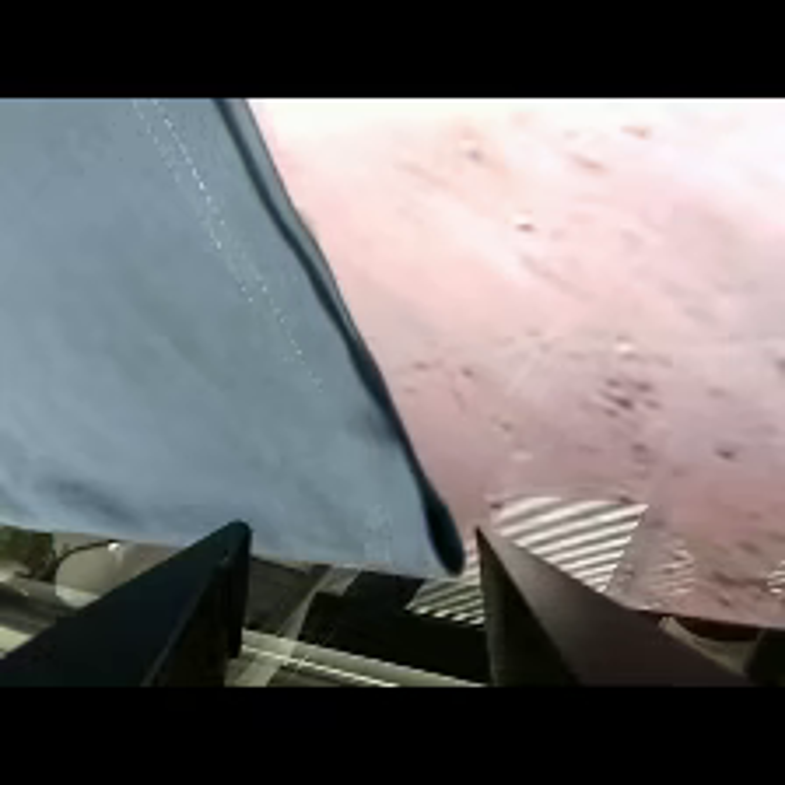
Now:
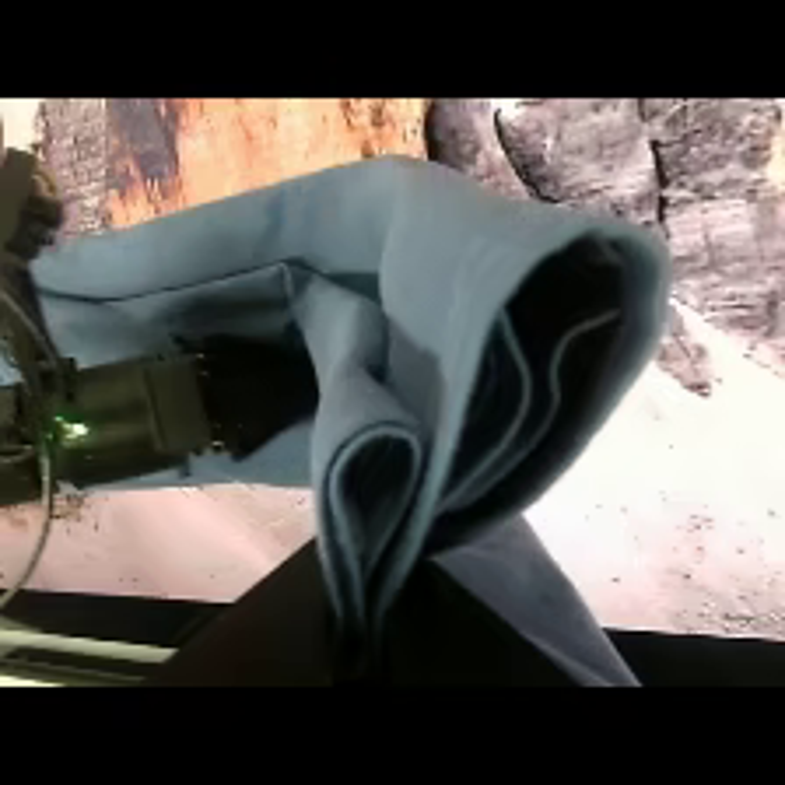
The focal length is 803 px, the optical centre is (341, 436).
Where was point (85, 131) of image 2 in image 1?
out of view
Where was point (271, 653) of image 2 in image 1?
on the gripper
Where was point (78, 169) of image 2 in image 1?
out of view
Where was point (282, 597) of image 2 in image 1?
on the gripper
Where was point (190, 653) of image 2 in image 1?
on the gripper
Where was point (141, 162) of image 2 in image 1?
out of view
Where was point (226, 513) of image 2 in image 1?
out of view
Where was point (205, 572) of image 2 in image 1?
out of view
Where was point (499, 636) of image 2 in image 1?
on the gripper
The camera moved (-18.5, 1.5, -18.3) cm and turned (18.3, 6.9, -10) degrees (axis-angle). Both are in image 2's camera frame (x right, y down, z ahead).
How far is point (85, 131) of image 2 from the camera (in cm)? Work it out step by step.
Match in image 1: out of view, so can't triangulate
Estimated depth ~ 50.2 cm
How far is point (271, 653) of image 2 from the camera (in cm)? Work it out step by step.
Match in image 1: it moves with the camera, so can't triangulate
Estimated depth ~ 10.6 cm
